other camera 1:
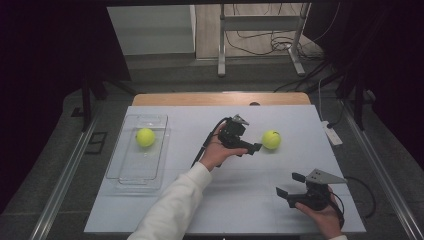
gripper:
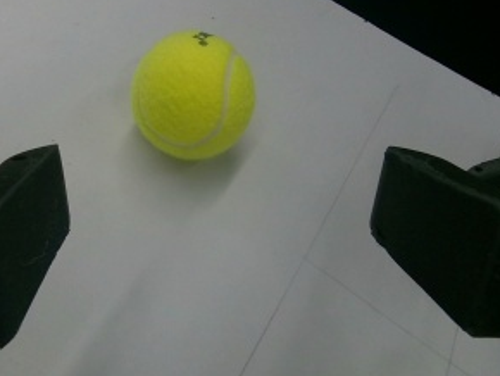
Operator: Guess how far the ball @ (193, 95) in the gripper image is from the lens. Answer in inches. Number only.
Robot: 6.8
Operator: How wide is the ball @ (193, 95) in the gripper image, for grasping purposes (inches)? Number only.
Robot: 2.5
